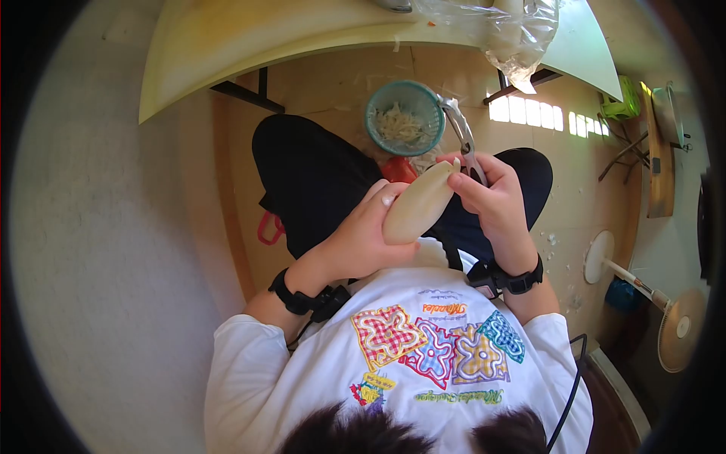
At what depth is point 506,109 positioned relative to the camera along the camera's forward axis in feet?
2.757

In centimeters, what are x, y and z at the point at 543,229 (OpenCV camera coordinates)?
(102.0, 1.2, 100.7)

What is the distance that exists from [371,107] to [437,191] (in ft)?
1.924

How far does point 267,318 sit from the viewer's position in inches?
11.03

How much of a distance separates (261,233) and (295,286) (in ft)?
3.011

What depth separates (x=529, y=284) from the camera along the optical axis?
241 millimetres

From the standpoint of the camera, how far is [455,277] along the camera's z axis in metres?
0.304

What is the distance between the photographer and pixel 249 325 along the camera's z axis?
25.2cm

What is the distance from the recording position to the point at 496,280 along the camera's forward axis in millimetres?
271

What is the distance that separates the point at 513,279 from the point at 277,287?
0.308 m

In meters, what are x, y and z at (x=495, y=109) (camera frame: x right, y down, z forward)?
(0.624, -0.552, 0.847)

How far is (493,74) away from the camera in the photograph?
0.827 meters

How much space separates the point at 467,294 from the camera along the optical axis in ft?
0.875

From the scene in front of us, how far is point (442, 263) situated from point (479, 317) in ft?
0.391

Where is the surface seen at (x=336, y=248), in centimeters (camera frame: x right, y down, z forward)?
(-2.8, 2.3, 25.6)

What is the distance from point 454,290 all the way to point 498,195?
0.454ft

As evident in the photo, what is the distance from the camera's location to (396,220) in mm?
246

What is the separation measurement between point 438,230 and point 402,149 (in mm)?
404
